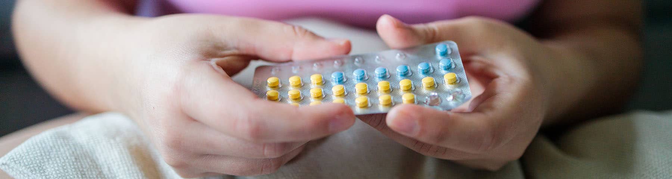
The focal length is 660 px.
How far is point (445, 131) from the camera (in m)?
0.261
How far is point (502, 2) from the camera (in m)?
0.440
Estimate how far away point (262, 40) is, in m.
0.312
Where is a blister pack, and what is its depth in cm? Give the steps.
Position in the image: (370, 79)
Edges: (253, 85), (465, 75)
Apparent size = √((465 - 253)² + (85 - 75)²) = 212 px
Real size ≈ 10.0 cm
Depth = focal length × real size / apparent size = 660 × 10.0 / 212 = 31.1 cm
